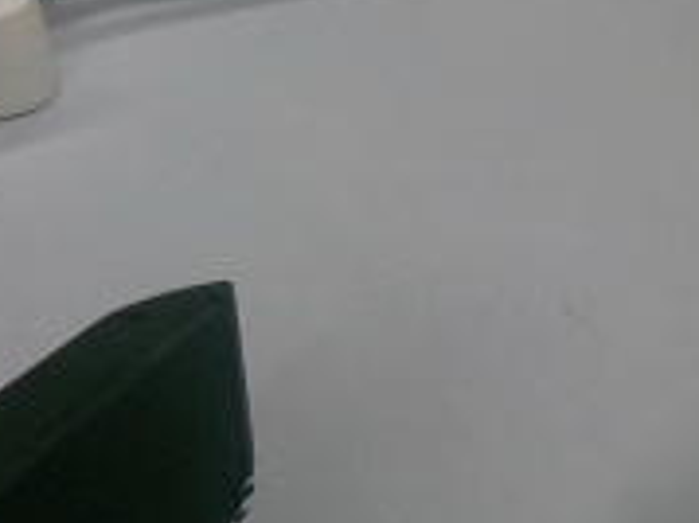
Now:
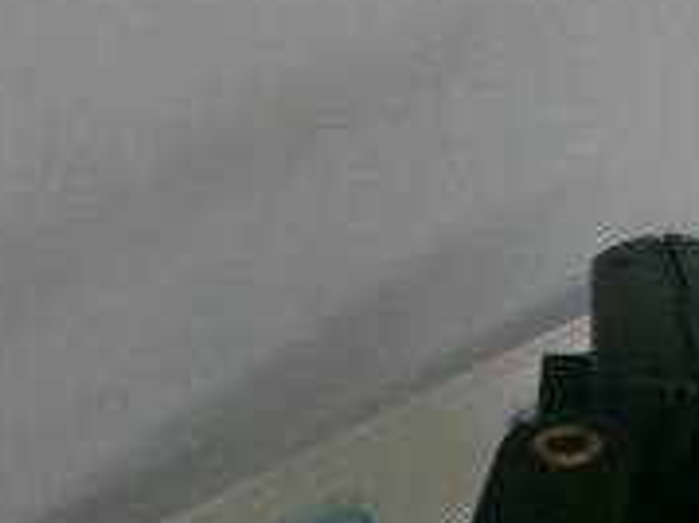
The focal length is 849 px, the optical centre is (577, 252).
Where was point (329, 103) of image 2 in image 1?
out of view
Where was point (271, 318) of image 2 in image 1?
out of view
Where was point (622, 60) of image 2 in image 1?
out of view
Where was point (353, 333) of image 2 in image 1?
out of view
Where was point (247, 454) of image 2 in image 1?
out of view
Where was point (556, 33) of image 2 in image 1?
out of view
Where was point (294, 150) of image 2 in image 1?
out of view
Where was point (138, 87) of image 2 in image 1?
out of view
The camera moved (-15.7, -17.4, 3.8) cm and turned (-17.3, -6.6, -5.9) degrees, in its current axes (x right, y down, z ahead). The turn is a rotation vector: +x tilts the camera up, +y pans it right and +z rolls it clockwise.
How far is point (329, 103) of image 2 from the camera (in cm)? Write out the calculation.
Same point in image 1: out of view, so can't triangulate
Estimated depth ≈ 17.9 cm
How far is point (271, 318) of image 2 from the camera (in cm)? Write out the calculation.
Same point in image 1: out of view, so can't triangulate
Estimated depth ≈ 16.0 cm
